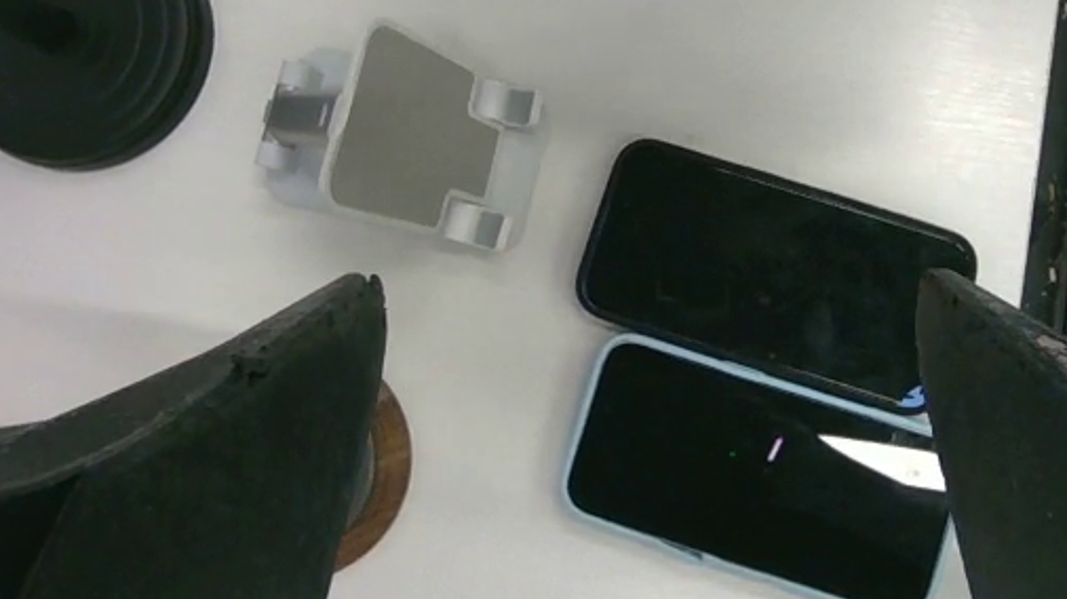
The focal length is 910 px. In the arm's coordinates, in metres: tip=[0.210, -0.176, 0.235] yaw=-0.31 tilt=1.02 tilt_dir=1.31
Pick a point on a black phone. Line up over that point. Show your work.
Black phone: pixel (747, 266)
Where the gripper would land: (696, 300)
Gap right in the picture ~ 0.020 m
Gap up in the picture ~ 0.014 m
Picture right, in the arm's axes = (cos(yaw), sin(yaw)) = (cos(-0.31), sin(-0.31)) = (0.952, -0.305)
Picture up, in the arm's axes = (-sin(yaw), cos(yaw)) = (0.305, 0.952)
Move = gap right * picture right + gap up * picture up = 0.020 * (0.952, -0.305) + 0.014 * (0.305, 0.952) = (0.023, 0.007) m
Target = tip + move = (0.210, -0.176) + (0.023, 0.007) = (0.233, -0.169) m
Distance to move = sqrt(0.023**2 + 0.007**2) = 0.024 m
Already lined up (within 0.02 m)? 0.024 >= 0.02, so no
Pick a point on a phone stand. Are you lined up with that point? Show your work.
Phone stand: pixel (399, 140)
Where the gripper would land: (696, 300)
Gap right in the picture ~ -0.098 m
Gap up in the picture ~ 0.054 m
Picture right, in the arm's axes = (cos(yaw), sin(yaw)) = (cos(-0.31), sin(-0.31)) = (0.952, -0.305)
Picture up, in the arm's axes = (-sin(yaw), cos(yaw)) = (0.305, 0.952)
Move = gap right * picture right + gap up * picture up = -0.098 * (0.952, -0.305) + 0.054 * (0.305, 0.952) = (-0.077, 0.081) m
Target = tip + move = (0.210, -0.176) + (-0.077, 0.081) = (0.133, -0.095) m
Distance to move = sqrt((-0.077)**2 + 0.081**2) = 0.112 m
Lined up (within 0.02 m)? 0.112 >= 0.02, so no
